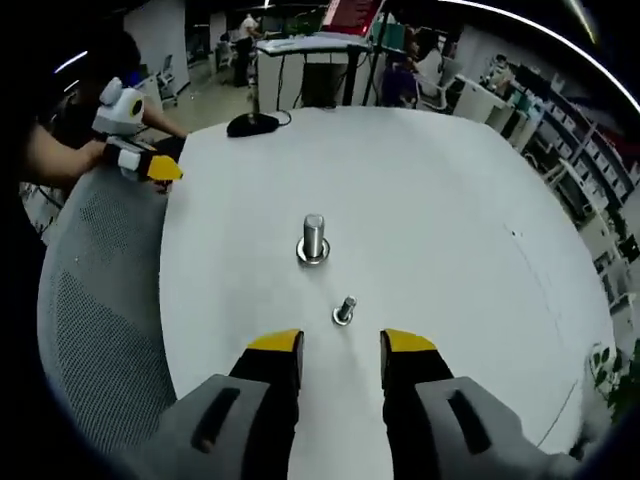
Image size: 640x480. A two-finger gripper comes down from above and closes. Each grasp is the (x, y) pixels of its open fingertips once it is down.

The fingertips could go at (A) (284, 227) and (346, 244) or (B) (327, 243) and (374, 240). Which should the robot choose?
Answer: A

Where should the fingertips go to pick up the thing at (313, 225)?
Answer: [[292, 239], [333, 241]]

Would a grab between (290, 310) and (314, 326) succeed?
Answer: No

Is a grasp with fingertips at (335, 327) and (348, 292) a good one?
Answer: Yes

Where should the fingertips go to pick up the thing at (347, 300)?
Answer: [[334, 283], [357, 338]]

